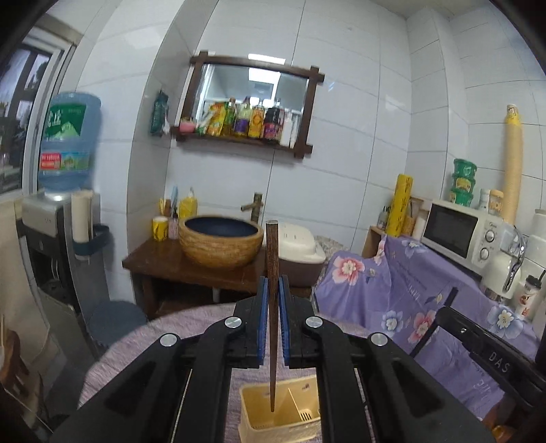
[request] Depth of the spot at (346, 226) from the viewer in millimetres? Reply in plain English.
[reply] 1269 millimeters from the camera.
[request] Any idea how far the spot at (240, 216) is from the spot at (289, 159) in millimetres? Reply in plain English.
[reply] Roughly 425 millimeters in a straight line.
[request] Of the spot at (366, 176) and the spot at (396, 306), which lies nearer to the camera? Reply in plain English.
[reply] It's the spot at (396, 306).
